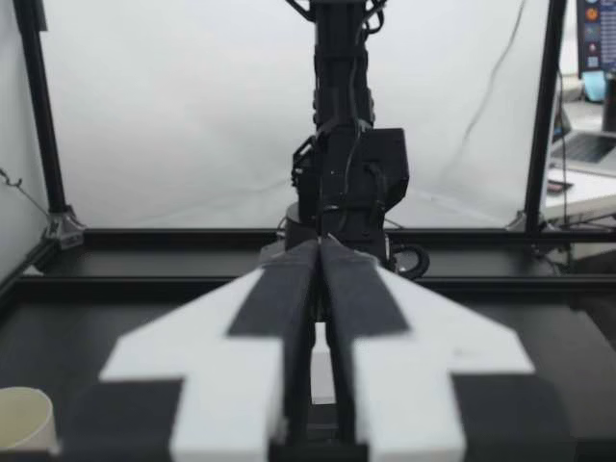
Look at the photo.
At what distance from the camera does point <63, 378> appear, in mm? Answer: Maybe 613 millimeters.
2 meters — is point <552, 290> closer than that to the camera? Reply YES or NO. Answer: YES.
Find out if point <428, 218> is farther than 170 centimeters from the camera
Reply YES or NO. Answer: NO.
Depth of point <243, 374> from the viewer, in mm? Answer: Roughly 61 millimeters.
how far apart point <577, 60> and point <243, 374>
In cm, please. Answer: My estimate is 187.5 centimeters.
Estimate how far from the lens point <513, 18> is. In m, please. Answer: I'd estimate 0.893 meters.
